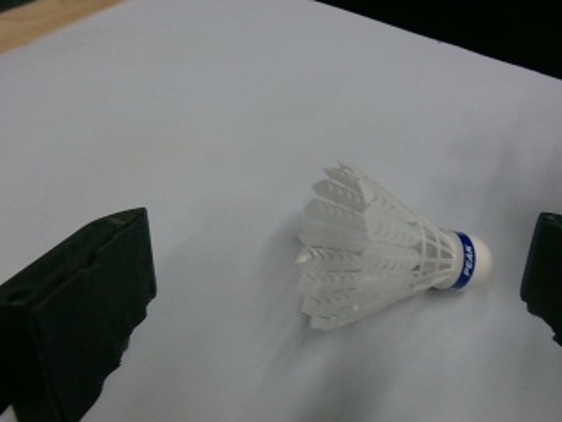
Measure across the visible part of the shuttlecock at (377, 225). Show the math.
Physical span ≈ 5.0 cm
Endpoints: (361, 170), (401, 300)
Span in the image = √((401 − 361)² + (300 − 170)²) = 136 px
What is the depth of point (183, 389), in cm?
13.6
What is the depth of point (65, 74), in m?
0.25
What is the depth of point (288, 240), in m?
0.18
